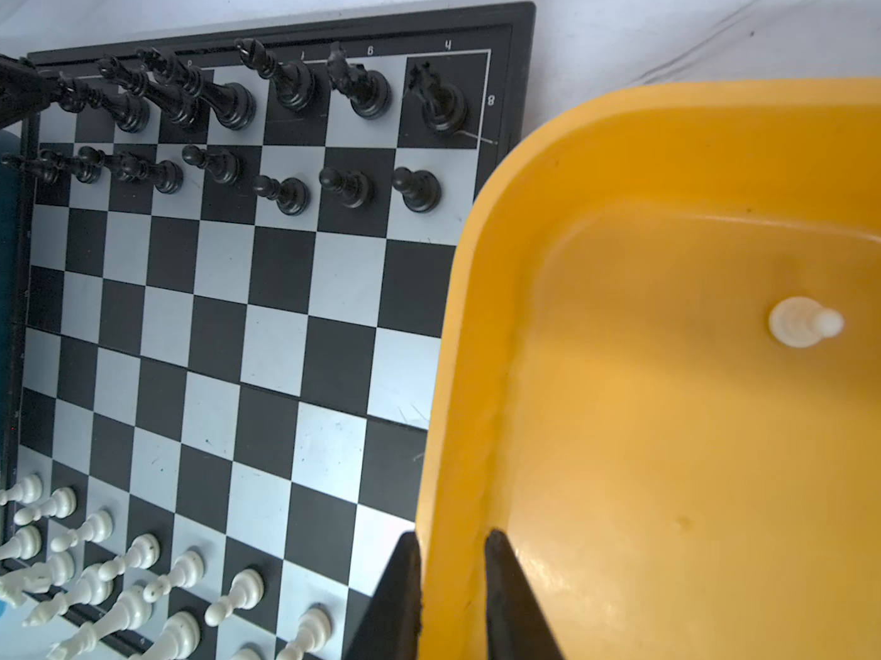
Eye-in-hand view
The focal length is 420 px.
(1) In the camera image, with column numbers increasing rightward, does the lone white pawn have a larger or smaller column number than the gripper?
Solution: larger
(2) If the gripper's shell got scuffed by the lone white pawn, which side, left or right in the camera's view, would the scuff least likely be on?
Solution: left
